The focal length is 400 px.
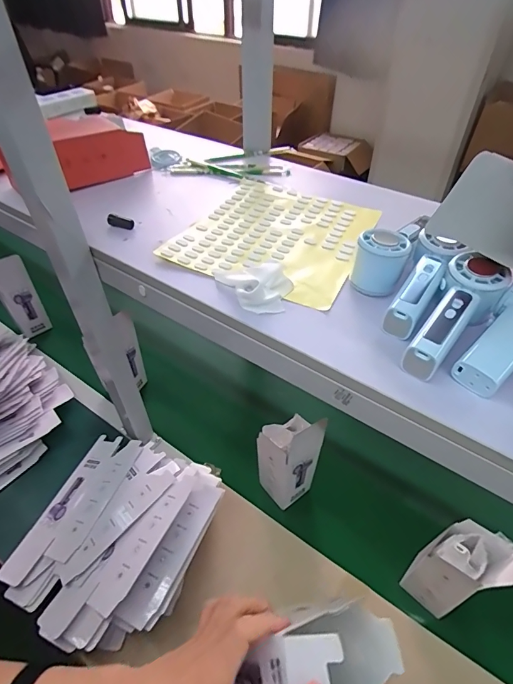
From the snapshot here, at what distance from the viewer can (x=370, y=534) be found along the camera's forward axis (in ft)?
3.398

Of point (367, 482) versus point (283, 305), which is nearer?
point (283, 305)

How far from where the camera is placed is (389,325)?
409mm

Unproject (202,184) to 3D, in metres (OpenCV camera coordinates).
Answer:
(-0.090, -0.263, 0.664)

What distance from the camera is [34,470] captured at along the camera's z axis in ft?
2.646

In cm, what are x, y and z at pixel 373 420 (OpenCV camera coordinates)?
(12.0, 8.0, 40.9)

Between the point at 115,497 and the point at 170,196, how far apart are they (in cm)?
52.9

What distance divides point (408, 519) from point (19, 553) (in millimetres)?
864

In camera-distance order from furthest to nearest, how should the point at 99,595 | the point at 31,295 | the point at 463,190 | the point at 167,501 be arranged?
the point at 31,295 > the point at 167,501 > the point at 99,595 > the point at 463,190

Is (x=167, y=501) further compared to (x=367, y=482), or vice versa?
(x=367, y=482)

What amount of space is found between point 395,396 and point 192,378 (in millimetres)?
715

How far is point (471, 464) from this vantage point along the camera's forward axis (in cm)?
38.1

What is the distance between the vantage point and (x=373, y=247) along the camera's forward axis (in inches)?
16.95

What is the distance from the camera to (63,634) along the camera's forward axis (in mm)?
556

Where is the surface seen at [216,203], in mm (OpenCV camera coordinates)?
(-62, -214, 614)

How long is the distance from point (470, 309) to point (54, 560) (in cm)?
72.0

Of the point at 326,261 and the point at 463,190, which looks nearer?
the point at 463,190

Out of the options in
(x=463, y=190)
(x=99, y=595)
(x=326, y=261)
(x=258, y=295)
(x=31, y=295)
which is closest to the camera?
(x=463, y=190)

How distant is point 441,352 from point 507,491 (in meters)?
0.142

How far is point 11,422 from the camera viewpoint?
2.741 feet

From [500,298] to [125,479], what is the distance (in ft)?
2.181

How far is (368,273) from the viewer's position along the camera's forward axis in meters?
0.459

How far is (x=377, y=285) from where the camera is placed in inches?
18.24
